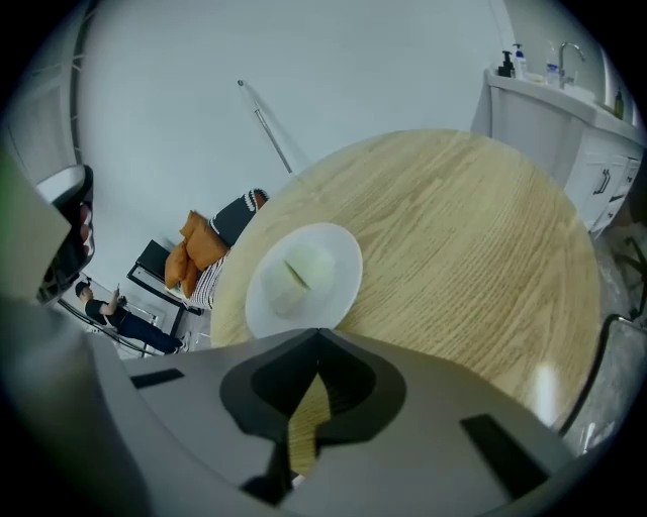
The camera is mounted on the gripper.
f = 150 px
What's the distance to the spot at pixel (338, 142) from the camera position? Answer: 595 millimeters
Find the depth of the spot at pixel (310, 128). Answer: 552 millimeters
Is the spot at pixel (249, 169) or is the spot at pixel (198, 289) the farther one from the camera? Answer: The spot at pixel (198, 289)
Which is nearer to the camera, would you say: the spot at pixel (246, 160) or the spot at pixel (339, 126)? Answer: The spot at pixel (339, 126)
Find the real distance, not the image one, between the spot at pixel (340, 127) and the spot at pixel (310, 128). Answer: 128 millimeters
